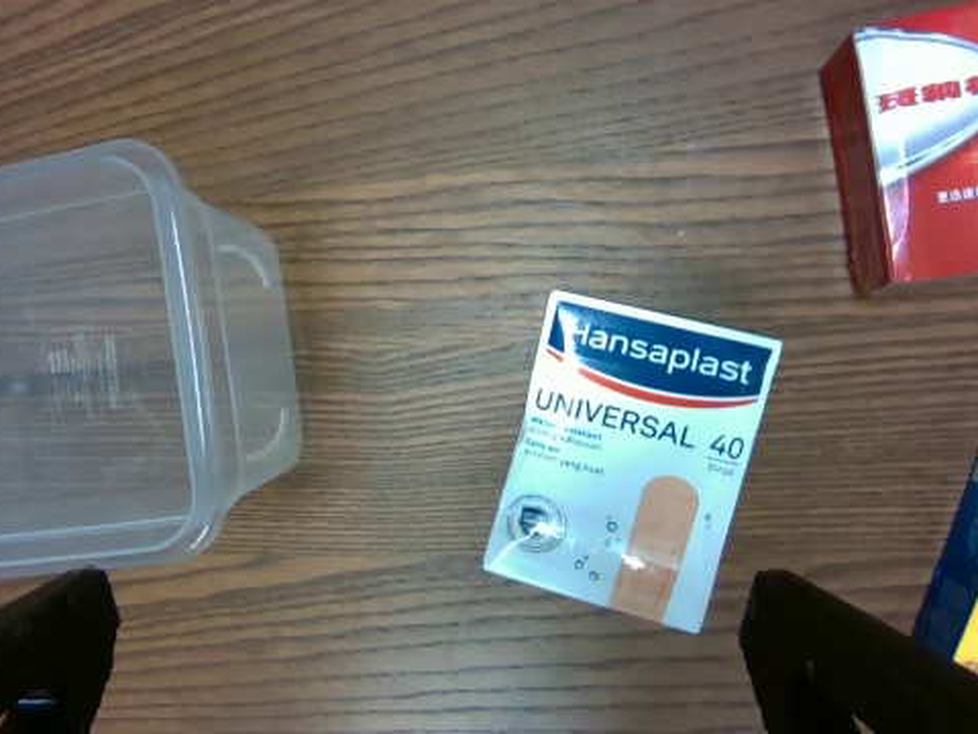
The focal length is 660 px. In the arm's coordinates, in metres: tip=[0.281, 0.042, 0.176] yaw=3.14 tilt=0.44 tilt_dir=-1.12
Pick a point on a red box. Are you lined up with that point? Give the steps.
Red box: pixel (948, 82)
Going straight down, the gripper lands at: (511, 432)
Error right in the image ≈ 0.142 m
Error up in the image ≈ 0.122 m
Image right, in the arm's axes = (cos(yaw), sin(yaw)) = (cos(3.14), sin(3.14)) = (-1.000, 0.002)
Image up, in the arm's axes = (-sin(yaw), cos(yaw)) = (-0.002, -1.000)
Move = error right · image right + error up · image up = 0.142 · (-1.000, 0.002) + 0.122 · (-0.002, -1.000) = (-0.142, -0.122) m
Target = tip + move = (0.281, 0.042) + (-0.142, -0.122) = (0.139, -0.080) m
Distance to move = √((-0.142)² + (-0.122)²) = 0.187 m
Lined up (within 0.02 m)? 0.187 ≥ 0.02, so no
